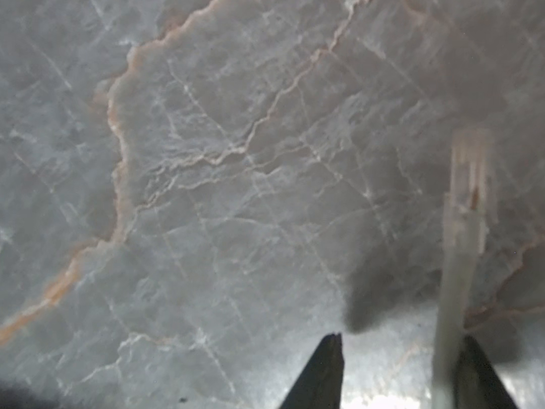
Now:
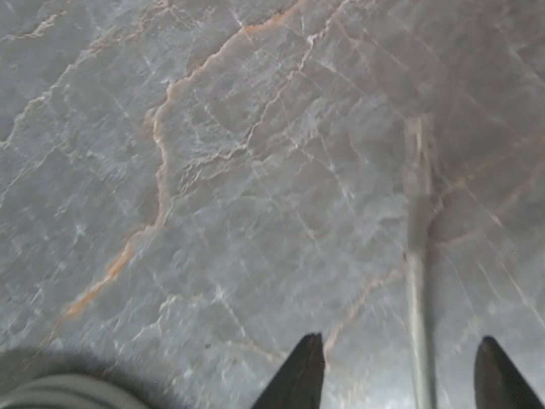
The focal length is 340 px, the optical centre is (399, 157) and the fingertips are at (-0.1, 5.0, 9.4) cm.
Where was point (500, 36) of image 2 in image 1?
out of view
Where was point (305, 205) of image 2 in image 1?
[325, 240]
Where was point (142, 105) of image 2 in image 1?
[90, 74]
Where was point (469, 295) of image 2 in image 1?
[543, 379]
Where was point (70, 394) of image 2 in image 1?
out of view
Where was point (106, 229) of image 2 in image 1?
[42, 240]
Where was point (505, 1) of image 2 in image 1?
out of view
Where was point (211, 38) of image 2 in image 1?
out of view
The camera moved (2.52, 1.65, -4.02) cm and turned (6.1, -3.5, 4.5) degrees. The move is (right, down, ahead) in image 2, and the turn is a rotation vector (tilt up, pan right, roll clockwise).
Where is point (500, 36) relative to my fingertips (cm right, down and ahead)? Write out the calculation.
In image 1: out of view, so can't triangulate
Depth ≈ 12.0 cm
Right of the camera ≈ 3.6 cm
Down from the camera ≈ -4.0 cm
Offset = (right, down, depth) - fingertips = (3.6, -4.0, 12.0) - (-0.1, 5.0, 9.4) = (3.7, -9.0, 2.6) cm
If I closed now, would that point be between the fingertips? no
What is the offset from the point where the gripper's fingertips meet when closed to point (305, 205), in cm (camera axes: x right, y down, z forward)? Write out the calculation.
In image 1: (325, 240)
Lens distortion: small
With the camera's turn undone = (325, 240) rotated by (-6.1, 3.5, -4.5) degrees = (353, 283)
Disparity in y = 283 - 205 = 78 px
Pixels from centre = 283 - 157 = 126 px
Depth = (focal length * move down - pixels from centre * move ahead) / disparity = (340 * 1.65 - 126 * (-4.02)) / 78 = (561 - (-506.52)) / 78 = 1067.52 / 78 = 13.7 cm
Right of the camera = (x - centre x) * depth / focal length = (305 - 399) * 13.7 / 340 = -3.8 cm
Down from the camera = (y - centre y) * depth / focal length = (205 - 157) * 13.7 / 340 = 1.9 cm
Offset = (right, down, depth) - fingertips = (-3.8, 1.9, 13.7) - (-0.1, 5.0, 9.4) = (-3.7, -3.1, 4.3) cm
If I closed now, would that point be between the fingertips? no
